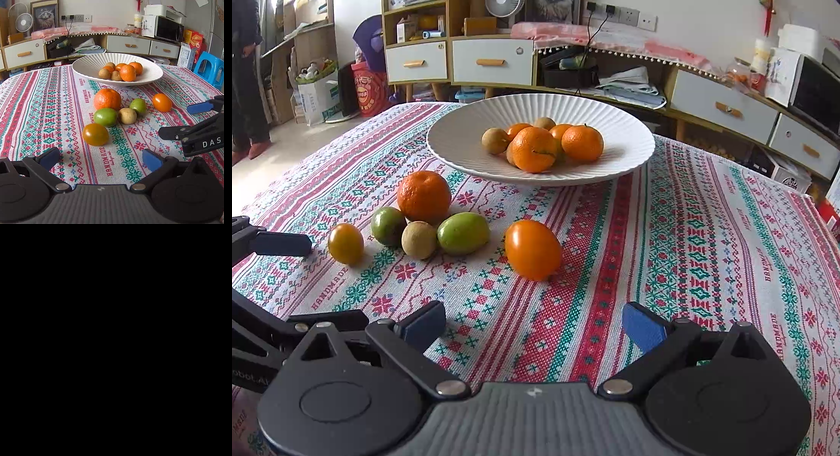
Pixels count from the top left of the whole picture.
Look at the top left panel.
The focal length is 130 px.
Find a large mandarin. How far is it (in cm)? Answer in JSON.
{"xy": [107, 99], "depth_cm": 18.7}
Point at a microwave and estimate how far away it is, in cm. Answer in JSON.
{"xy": [168, 28], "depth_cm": 98.5}
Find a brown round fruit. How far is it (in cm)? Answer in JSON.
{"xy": [127, 116], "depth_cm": 17.8}
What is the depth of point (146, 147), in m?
0.159
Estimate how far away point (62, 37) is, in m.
0.868
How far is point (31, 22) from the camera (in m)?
0.766
